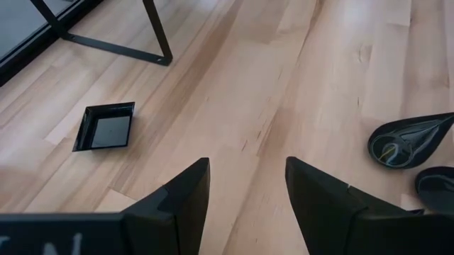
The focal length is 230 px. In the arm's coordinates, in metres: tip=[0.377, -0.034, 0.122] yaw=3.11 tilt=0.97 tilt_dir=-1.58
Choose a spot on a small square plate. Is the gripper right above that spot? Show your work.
Small square plate: pixel (104, 128)
Spot straight below the gripper: (244, 229)
Offset right in the picture ≈ -0.166 m
Offset up in the picture ≈ 0.114 m
Picture right, in the arm's axes = (cos(yaw), sin(yaw)) = (cos(3.11), sin(3.11)) = (-1.000, 0.032)
Picture up, in the arm's axes = (-sin(yaw), cos(yaw)) = (-0.032, -1.000)
Move = offset right × picture right + offset up × picture up = -0.166 × (-1.000, 0.032) + 0.114 × (-0.032, -1.000) = (0.162, -0.119) m
Goal = tip + move = (0.377, -0.034) + (0.162, -0.119) = (0.539, -0.153) m
Length of the move = √(0.162² + (-0.119)²) = 0.201 m
Lined up (within 0.02 m)? 0.201 ≥ 0.02, so no
